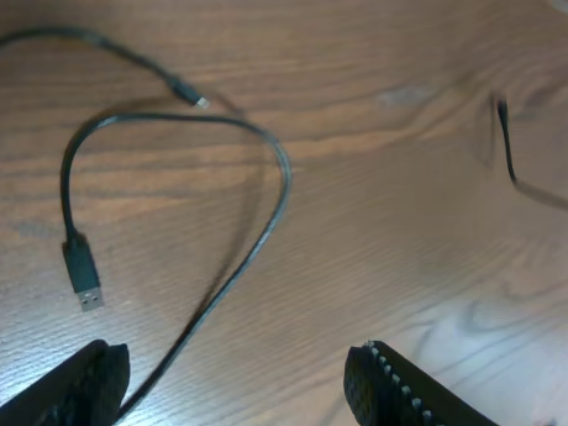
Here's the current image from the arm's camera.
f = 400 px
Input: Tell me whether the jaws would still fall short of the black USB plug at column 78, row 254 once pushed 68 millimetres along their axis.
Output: yes
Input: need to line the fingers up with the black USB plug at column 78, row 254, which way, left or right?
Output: Should be left.
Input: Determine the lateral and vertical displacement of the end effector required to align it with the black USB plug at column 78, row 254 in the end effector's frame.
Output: Go 95 millimetres left and 50 millimetres down.
